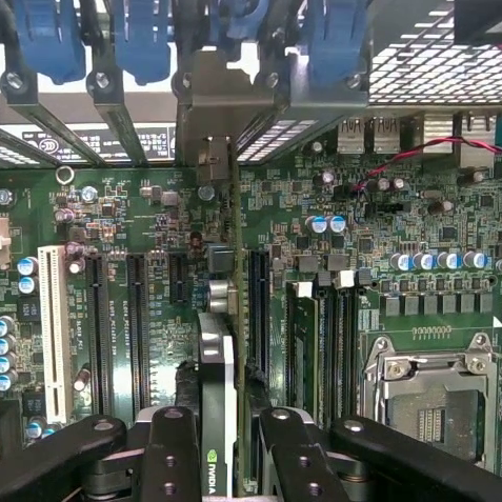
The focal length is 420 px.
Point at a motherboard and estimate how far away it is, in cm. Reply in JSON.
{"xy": [327, 261], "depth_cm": 21.4}
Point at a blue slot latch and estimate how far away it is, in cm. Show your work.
Location: (142, 34)
Edge pixels: (113, 41), (167, 40)
Apparent span = √((167 − 113)² + (41 − 40)²) = 54 px
True span ≈ 1.1 cm
Depth = focal length × true span ÷ apparent span = 420 × 1.1 ÷ 54 = 8.6 cm
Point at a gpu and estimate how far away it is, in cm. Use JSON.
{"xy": [219, 403], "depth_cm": 13.5}
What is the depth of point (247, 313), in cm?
21.4
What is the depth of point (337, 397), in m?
0.22
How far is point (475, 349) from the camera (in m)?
0.22
